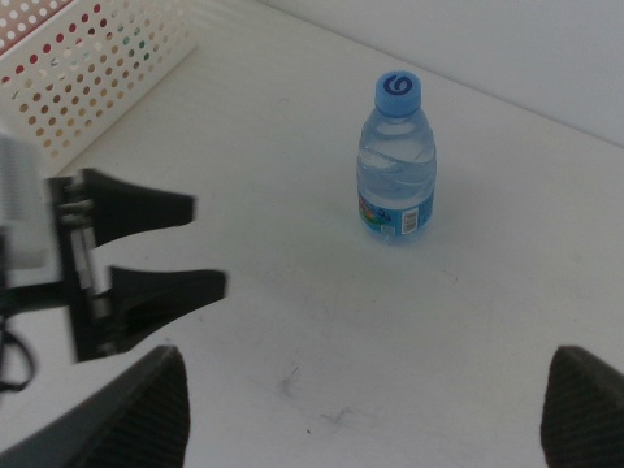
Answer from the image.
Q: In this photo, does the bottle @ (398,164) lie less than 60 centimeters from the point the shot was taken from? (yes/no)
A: Yes
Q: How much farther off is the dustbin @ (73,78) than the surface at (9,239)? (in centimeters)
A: 27.3 centimeters
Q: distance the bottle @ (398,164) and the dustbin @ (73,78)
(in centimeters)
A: 32.0 centimeters
